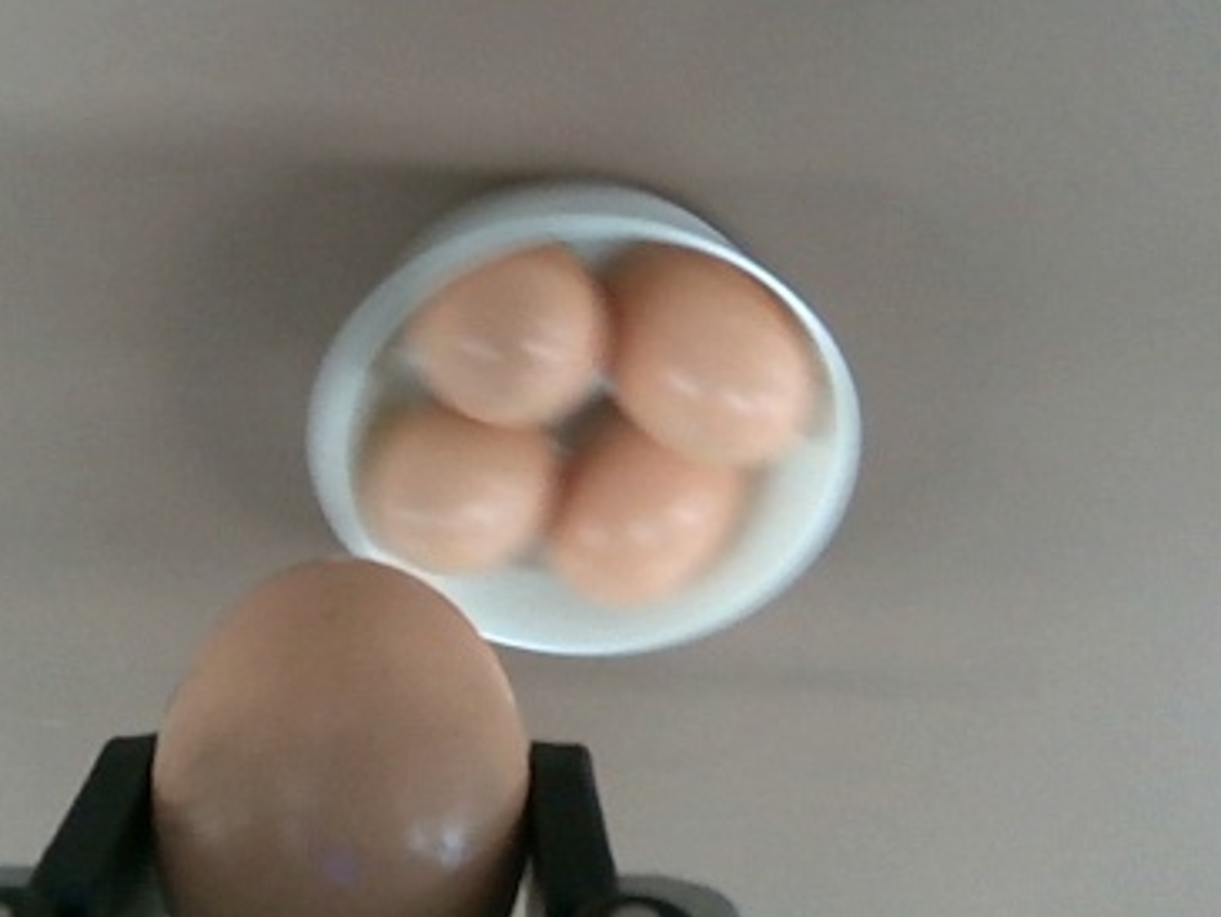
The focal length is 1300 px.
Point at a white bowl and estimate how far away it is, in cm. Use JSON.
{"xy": [523, 607], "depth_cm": 32.0}
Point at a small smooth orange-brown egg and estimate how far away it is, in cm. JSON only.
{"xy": [339, 781], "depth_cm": 12.6}
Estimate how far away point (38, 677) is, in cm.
39.5
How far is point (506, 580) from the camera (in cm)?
31.8
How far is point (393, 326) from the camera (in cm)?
28.8
